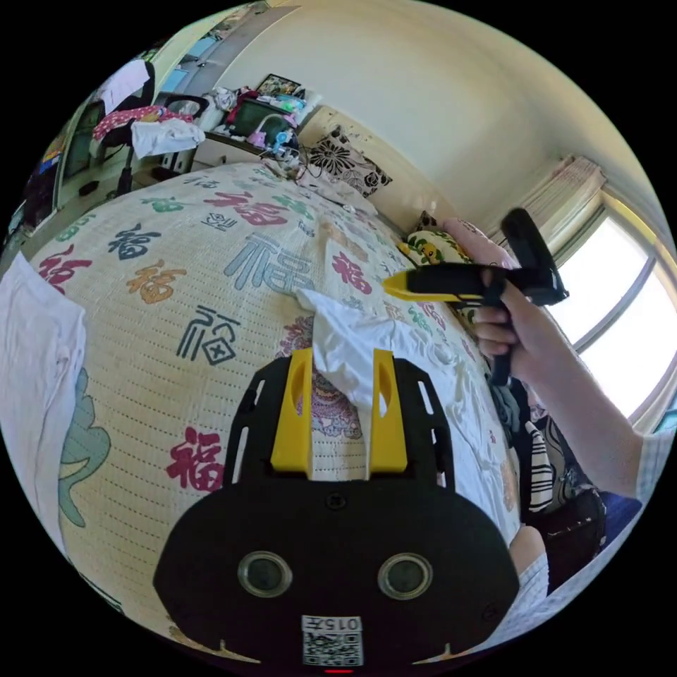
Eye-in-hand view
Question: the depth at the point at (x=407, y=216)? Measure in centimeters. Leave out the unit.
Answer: 153.2

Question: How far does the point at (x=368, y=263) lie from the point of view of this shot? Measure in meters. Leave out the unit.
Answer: 0.592

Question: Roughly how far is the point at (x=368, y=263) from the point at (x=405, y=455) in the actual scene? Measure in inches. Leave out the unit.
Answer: 24.0

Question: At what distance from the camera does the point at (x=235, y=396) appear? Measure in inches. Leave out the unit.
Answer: 6.4

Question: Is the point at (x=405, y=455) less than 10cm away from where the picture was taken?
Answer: yes

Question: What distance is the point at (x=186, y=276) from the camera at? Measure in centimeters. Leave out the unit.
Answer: 19.1

